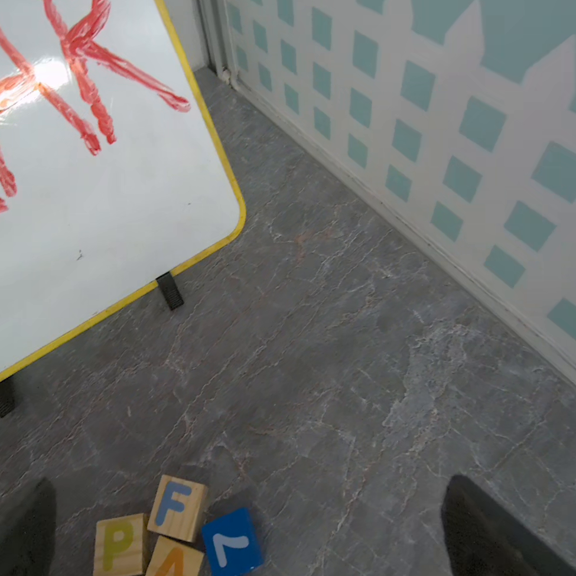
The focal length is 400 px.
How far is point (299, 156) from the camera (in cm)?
42.9
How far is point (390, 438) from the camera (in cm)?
27.0
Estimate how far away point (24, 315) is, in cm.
30.4
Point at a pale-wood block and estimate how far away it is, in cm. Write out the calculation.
Position in the image: (182, 497)
Edge pixels: (154, 501), (202, 515)
Span in pixels = √((202 - 154)² + (515 - 501)²) = 50 px
True span ≈ 3.2 cm
Distance = focal length · true span / span in pixels = 400 · 3.2 / 50 = 25.6 cm
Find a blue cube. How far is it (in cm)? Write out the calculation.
Position in the image: (233, 551)
Edge pixels: (206, 553), (256, 539)
Span in pixels = √((256 - 206)² + (553 - 539)²) = 52 px
True span ≈ 3.1 cm
Distance = focal length · true span / span in pixels = 400 · 3.1 / 52 = 23.8 cm
